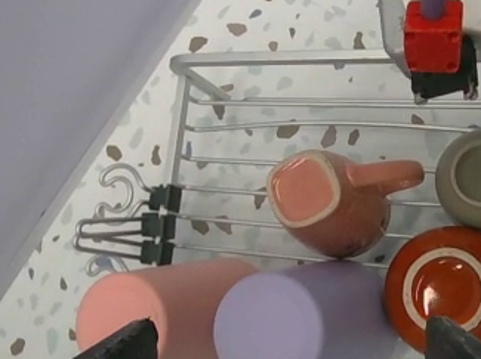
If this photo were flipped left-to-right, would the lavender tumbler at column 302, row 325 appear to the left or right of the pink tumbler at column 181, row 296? left
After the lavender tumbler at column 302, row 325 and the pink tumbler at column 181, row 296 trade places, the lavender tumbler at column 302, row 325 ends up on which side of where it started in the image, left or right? left
